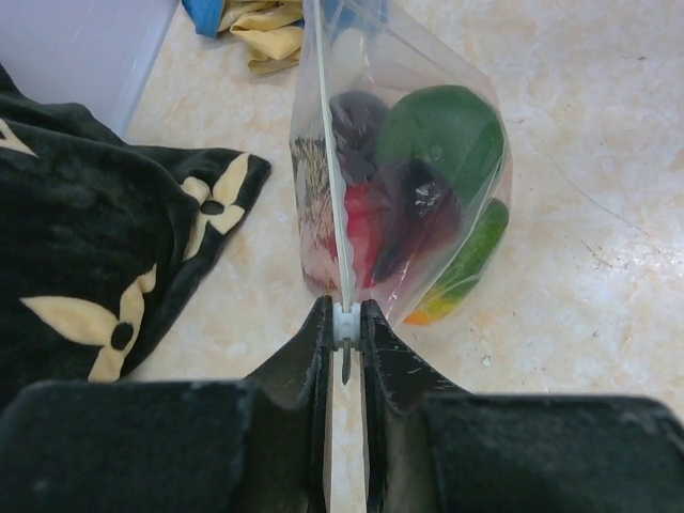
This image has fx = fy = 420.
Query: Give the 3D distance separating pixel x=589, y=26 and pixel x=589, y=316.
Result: 0.288 m
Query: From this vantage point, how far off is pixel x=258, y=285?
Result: 0.457 m
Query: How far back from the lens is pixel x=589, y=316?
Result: 0.344 m
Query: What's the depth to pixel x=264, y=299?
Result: 0.450 m
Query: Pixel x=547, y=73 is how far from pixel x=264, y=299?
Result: 0.370 m
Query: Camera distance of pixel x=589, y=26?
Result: 0.408 m
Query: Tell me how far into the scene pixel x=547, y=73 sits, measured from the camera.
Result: 0.410 m
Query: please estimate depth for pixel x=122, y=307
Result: 0.409 m
